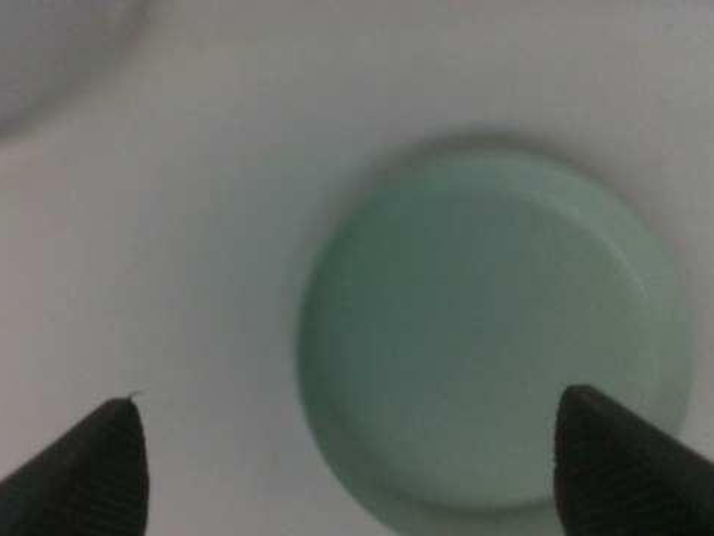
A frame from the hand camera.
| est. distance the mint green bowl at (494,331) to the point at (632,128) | 12.5 centimeters. |
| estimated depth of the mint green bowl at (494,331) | 32.0 centimeters. |
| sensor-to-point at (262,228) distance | 31.5 centimeters. |
